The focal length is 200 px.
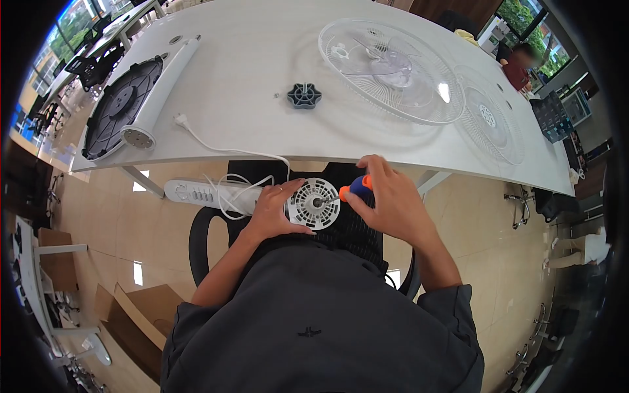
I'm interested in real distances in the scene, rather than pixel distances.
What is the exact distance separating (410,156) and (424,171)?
499mm

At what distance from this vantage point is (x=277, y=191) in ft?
1.36

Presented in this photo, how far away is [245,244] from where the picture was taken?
0.38 meters

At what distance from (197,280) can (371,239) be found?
1.497 ft

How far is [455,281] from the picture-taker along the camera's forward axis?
28.2 cm

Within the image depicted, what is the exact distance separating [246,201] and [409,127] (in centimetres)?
44.1

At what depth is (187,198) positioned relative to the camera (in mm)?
477

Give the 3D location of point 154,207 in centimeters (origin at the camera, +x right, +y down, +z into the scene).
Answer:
(-106.0, 6.8, 104.4)

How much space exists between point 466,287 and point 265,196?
45.2 centimetres

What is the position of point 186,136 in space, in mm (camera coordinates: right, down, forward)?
(-301, -148, 399)

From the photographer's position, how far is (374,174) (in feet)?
0.88

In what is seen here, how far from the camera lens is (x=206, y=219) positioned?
465mm

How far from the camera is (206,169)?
1.21 metres

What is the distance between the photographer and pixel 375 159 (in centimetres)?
26.9

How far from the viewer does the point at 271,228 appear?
397 millimetres

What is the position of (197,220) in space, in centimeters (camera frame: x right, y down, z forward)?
(-29.8, 5.9, 46.3)
